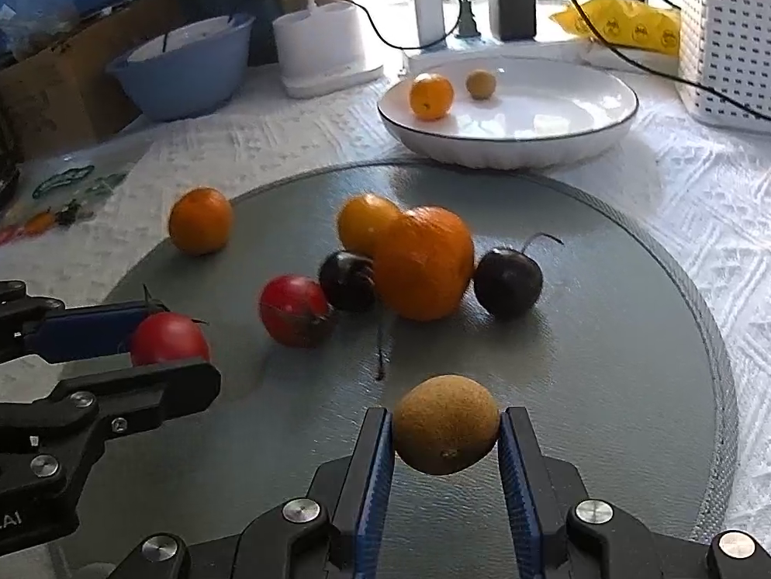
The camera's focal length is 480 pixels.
Looking at the small brown kiwi-like fruit located at <445, 425>, how wide is it? Answer in millimetres. Leave out the unit.
26
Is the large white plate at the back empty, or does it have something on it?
It has an orange fruit and a small tan fruit on it.
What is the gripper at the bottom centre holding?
It is holding a small, round, brownish-tan fruit between its two jaws.
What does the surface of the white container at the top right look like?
It is covered in a regular pattern of small holes or dots.
